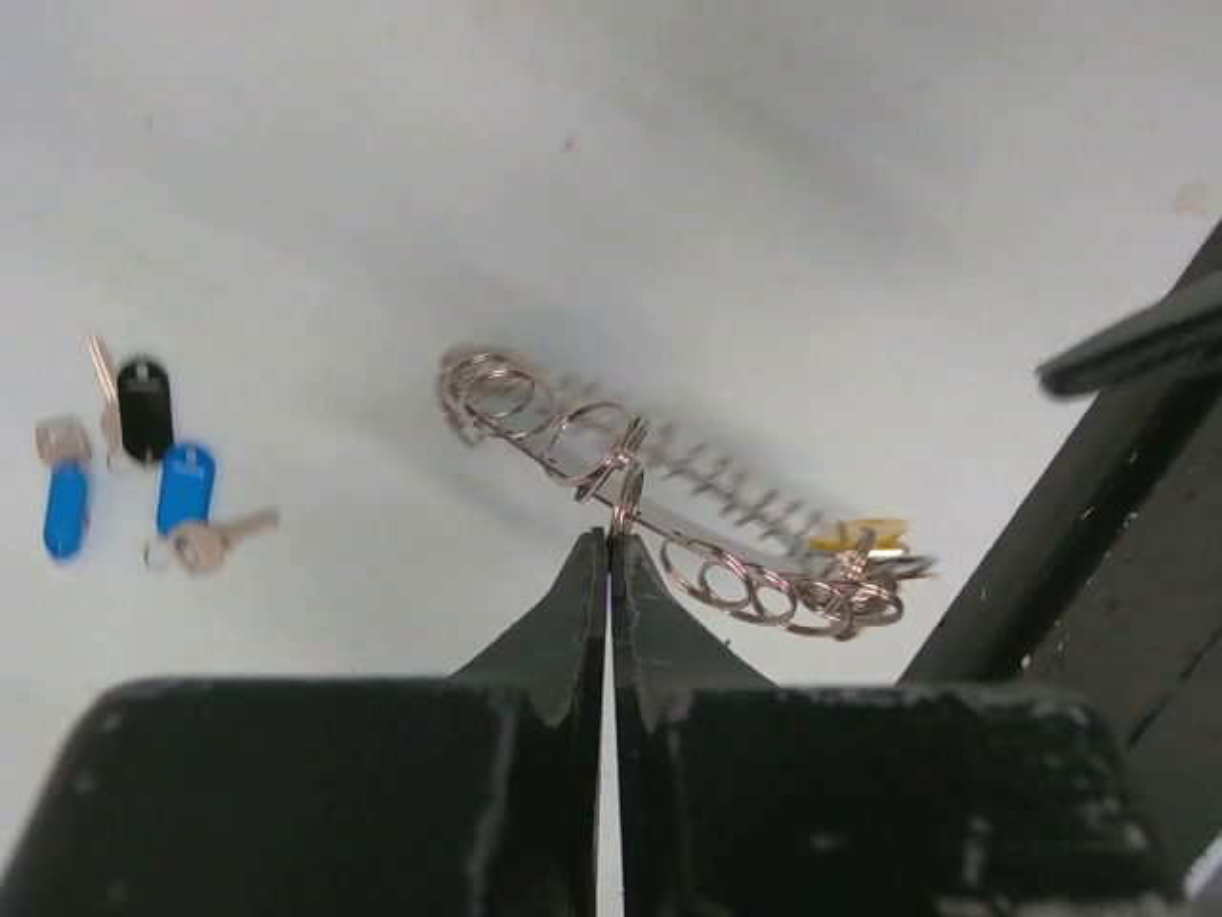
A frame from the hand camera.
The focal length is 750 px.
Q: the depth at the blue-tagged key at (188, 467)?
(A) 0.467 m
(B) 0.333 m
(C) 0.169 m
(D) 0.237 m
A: (B) 0.333 m
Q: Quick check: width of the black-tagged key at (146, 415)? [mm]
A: 23 mm
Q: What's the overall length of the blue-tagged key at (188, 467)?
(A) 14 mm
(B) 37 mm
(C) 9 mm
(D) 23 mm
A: (B) 37 mm
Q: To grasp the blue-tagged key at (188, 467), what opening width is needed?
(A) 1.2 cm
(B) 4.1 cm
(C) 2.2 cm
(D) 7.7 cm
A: (C) 2.2 cm
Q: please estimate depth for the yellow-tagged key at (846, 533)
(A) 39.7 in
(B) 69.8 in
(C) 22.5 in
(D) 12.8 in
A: (D) 12.8 in
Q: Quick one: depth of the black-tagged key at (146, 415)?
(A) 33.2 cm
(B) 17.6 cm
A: (A) 33.2 cm
